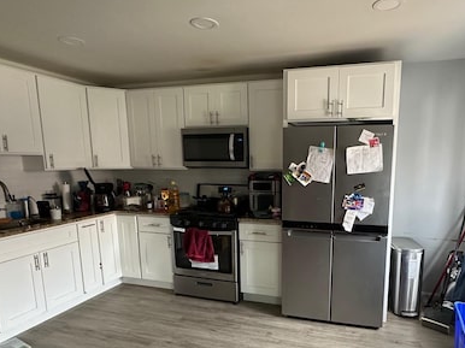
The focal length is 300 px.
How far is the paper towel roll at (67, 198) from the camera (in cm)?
348.4
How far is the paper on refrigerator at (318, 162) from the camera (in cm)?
265.6
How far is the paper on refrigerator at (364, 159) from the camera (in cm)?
257.0
